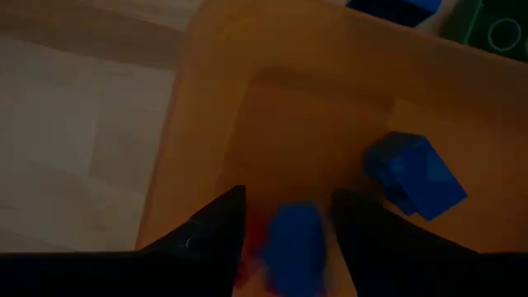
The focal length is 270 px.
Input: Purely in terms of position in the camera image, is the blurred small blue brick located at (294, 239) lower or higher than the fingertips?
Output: lower
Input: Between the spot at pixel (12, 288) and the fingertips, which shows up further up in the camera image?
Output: the fingertips
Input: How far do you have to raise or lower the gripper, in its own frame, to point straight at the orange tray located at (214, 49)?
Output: up by 5.5 cm
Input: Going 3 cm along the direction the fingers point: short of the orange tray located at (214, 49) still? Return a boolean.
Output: true
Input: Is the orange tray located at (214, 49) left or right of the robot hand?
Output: left
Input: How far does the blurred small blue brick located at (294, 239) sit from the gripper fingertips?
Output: approximately 1.7 cm
